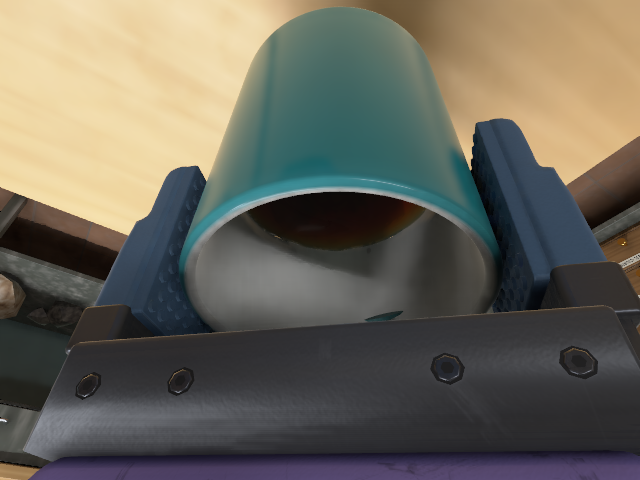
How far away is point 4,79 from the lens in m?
0.219

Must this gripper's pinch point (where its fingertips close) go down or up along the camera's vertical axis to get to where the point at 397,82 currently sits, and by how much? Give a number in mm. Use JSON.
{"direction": "up", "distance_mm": 25}

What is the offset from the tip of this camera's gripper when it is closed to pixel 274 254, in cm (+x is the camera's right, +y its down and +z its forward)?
(-2.3, 2.1, 1.8)

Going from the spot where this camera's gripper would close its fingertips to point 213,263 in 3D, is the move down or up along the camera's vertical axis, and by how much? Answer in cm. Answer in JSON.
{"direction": "down", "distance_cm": 2.2}

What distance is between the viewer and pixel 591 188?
4.544 ft

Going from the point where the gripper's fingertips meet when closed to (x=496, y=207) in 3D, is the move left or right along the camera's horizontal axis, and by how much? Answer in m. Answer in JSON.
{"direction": "right", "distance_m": 0.035}

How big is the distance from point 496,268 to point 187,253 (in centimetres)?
6.9

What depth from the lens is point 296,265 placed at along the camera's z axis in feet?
0.497

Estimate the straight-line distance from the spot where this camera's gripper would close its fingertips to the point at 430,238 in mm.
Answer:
35

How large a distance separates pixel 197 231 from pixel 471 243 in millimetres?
69

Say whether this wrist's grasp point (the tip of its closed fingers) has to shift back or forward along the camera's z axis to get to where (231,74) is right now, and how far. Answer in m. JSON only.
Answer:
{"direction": "forward", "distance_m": 0.082}

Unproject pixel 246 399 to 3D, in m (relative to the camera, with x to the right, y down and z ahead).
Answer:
(-0.012, 0.025, 0.064)

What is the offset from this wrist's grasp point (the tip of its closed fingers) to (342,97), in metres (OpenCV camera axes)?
(-0.001, -0.017, -0.037)

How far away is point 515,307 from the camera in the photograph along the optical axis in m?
0.087

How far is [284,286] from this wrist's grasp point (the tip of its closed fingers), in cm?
3.9

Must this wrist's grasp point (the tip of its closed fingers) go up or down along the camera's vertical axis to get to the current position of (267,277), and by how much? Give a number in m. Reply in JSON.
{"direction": "down", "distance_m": 0.028}

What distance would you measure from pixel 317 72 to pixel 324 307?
0.255ft

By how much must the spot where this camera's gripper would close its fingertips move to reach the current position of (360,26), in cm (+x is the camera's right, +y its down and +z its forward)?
(0.6, -5.0, -0.6)

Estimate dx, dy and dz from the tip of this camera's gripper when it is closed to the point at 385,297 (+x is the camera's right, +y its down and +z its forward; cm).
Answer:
(1.7, 3.5, 1.0)

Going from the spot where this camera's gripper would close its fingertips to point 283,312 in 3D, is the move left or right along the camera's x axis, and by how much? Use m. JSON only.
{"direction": "left", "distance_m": 0.018}
